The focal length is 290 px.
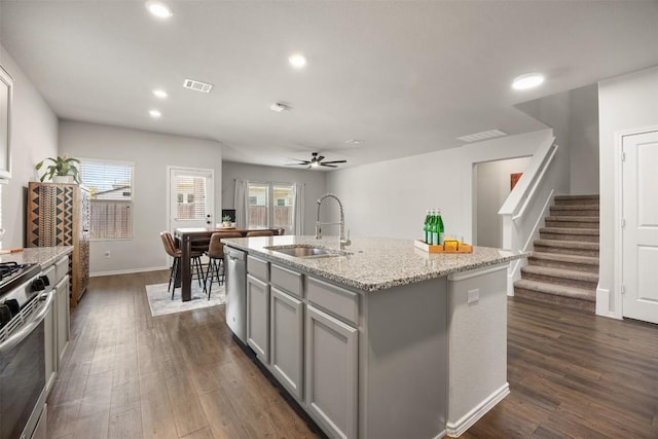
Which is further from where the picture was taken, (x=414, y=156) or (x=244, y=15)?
(x=414, y=156)

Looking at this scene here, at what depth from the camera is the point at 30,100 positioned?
3.38 meters

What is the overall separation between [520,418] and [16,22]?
14.9 ft

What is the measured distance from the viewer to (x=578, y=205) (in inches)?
195

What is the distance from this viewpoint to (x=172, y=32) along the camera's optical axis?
236 centimetres

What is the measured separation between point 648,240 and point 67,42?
5.86 metres

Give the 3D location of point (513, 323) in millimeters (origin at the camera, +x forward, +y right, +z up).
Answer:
(2979, 1914, -1077)

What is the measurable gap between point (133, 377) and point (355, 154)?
619 centimetres

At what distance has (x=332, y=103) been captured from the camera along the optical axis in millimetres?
3832

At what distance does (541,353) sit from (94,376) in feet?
11.2

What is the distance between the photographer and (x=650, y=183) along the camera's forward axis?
9.58ft

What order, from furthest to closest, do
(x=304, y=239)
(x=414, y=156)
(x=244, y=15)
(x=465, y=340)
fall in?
1. (x=414, y=156)
2. (x=304, y=239)
3. (x=244, y=15)
4. (x=465, y=340)

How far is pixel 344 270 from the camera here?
1.34m

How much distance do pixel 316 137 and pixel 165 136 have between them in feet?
9.58

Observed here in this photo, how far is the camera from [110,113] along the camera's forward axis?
4.39 metres

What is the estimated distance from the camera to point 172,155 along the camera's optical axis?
562cm

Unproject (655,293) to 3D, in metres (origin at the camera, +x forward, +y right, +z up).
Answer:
(2.89, 3.29, -0.74)

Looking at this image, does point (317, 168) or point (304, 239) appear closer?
point (304, 239)

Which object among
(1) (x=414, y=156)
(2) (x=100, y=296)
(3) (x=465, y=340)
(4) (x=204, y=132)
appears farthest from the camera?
(1) (x=414, y=156)

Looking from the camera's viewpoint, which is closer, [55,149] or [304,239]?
[304,239]

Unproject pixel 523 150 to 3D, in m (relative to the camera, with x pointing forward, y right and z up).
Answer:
(5.19, 3.52, 1.25)

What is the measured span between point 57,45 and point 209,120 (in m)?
2.10

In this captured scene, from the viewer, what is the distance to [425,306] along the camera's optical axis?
139cm
